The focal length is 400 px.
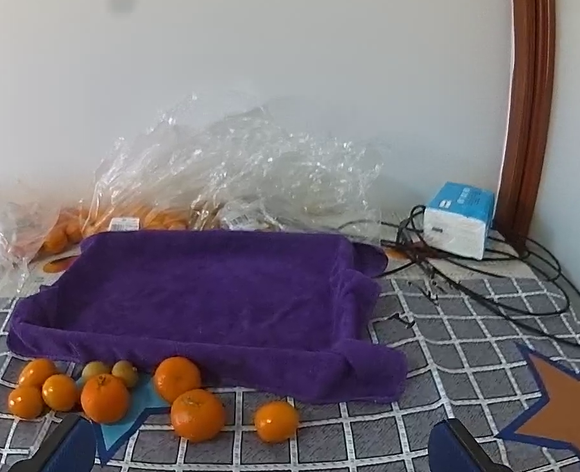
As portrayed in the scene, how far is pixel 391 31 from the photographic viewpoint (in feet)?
1.76

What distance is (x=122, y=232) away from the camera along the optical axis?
50.0 centimetres

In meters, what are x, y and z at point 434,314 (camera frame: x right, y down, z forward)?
(0.153, 0.078, 0.392)

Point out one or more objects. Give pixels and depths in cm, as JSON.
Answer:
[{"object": "purple tray", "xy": [202, 287], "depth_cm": 43.9}]

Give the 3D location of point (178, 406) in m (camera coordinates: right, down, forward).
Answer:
(-0.082, 0.124, 0.264)

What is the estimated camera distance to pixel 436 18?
1.727 feet

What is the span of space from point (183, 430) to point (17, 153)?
1.942 feet

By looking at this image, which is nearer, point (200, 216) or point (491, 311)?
point (491, 311)

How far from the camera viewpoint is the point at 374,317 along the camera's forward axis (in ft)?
1.28

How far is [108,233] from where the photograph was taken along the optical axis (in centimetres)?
50.0

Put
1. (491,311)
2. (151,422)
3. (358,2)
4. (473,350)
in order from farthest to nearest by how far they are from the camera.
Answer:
(358,2) → (491,311) → (473,350) → (151,422)

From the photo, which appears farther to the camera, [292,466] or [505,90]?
[505,90]

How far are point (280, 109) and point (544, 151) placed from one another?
1.430ft

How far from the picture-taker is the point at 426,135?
0.61 m

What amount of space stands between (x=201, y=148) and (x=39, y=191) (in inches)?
12.56

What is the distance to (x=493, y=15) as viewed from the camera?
0.52 m

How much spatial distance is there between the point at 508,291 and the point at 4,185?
826mm

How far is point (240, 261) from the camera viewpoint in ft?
1.59
